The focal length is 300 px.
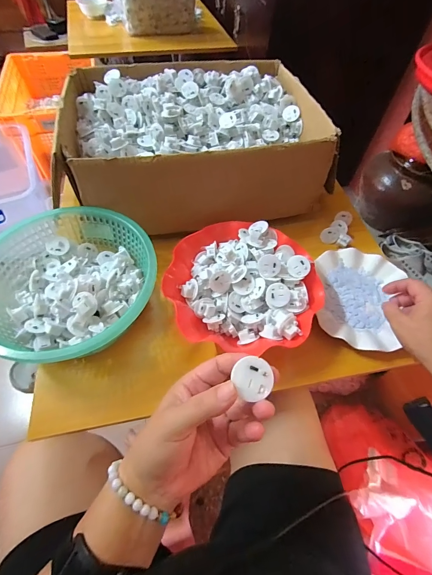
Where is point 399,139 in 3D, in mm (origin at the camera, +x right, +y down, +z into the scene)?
(630, -507, 990)

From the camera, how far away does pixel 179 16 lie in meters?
1.061

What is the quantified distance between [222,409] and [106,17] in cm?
152.5

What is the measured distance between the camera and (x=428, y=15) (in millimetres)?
967

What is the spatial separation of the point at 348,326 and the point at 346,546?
0.923ft

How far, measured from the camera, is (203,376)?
27.0cm

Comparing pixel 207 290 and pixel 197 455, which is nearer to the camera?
pixel 197 455

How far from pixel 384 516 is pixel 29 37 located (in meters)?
2.314

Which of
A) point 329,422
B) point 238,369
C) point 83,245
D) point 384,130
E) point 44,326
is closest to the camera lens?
point 238,369

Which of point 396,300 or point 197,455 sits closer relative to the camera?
point 197,455

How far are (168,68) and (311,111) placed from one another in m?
0.305

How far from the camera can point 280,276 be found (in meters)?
0.433

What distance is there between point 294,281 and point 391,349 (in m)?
0.175

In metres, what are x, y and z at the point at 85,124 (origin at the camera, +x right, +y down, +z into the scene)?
(-0.238, -0.299, 0.531)

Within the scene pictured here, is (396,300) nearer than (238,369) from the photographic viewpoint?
No

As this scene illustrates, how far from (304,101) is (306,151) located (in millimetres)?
164

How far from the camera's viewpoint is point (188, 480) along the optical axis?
24.9cm

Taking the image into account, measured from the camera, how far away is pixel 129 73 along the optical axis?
1.868 feet

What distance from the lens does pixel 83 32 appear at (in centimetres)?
111.7

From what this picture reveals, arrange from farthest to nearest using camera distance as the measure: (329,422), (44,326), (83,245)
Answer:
1. (329,422)
2. (83,245)
3. (44,326)

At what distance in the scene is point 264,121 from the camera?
570 mm

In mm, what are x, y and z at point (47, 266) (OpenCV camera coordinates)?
(-264, -33, 467)

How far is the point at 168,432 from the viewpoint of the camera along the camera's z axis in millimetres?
230
